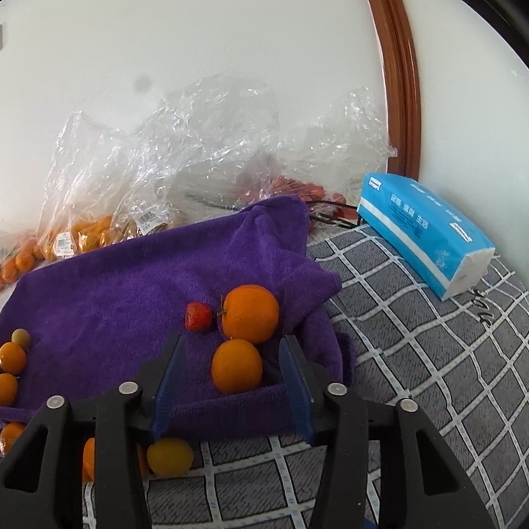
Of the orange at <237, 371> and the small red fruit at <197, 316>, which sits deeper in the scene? That would be the small red fruit.
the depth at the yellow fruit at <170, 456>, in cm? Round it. It's about 11 centimeters away.
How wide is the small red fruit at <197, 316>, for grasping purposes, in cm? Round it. 2 centimeters wide.
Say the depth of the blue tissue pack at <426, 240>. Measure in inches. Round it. Maybe 7 inches.
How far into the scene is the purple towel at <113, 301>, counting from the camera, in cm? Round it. Close to 24 centimeters.
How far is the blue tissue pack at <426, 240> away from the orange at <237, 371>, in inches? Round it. approx 8 inches
